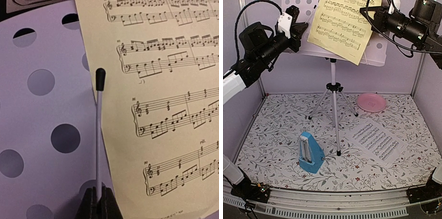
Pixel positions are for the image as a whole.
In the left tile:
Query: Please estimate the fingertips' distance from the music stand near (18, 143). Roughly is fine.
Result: 0.06 meters
